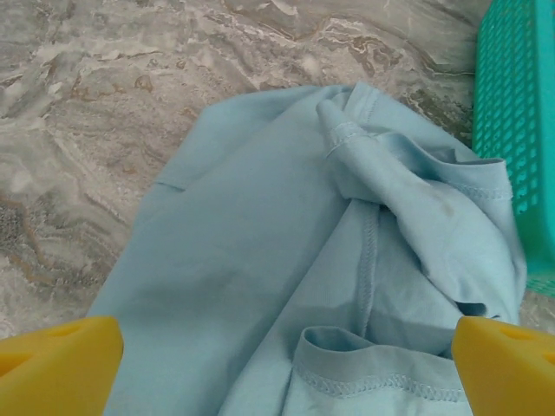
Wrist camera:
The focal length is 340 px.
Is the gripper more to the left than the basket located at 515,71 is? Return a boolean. true
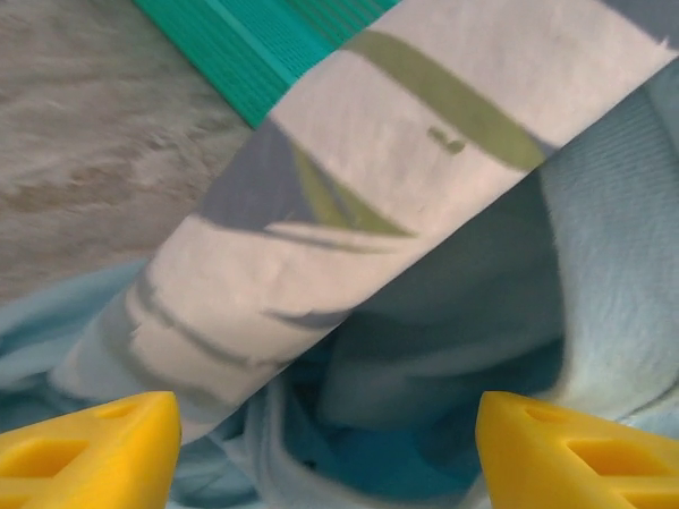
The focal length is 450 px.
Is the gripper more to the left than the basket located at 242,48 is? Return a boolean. false
